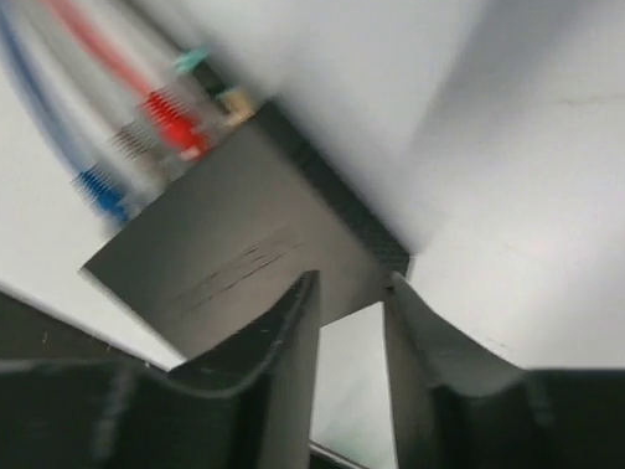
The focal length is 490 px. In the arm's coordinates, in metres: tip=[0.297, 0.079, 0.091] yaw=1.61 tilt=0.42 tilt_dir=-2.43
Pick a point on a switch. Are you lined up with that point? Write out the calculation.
Switch: at (233, 253)
Where the gripper would land: (399, 162)
Gap right in the image ≈ -0.076 m
Gap up in the image ≈ -0.048 m
Image right, in the arm's axes = (cos(yaw), sin(yaw)) = (cos(1.61), sin(1.61)) = (-0.039, 0.999)
Image up, in the arm's axes = (-sin(yaw), cos(yaw)) = (-0.999, -0.039)
Move = gap right × image right + gap up × image up = -0.076 × (-0.039, 0.999) + (-0.048) × (-0.999, -0.039) = (0.051, -0.074) m
Target = tip + move = (0.297, 0.079) + (0.051, -0.074) = (0.348, 0.005) m
Distance to move = √(0.051² + (-0.074)²) = 0.090 m
Lined up (within 0.02 m)? 0.090 ≥ 0.02, so no
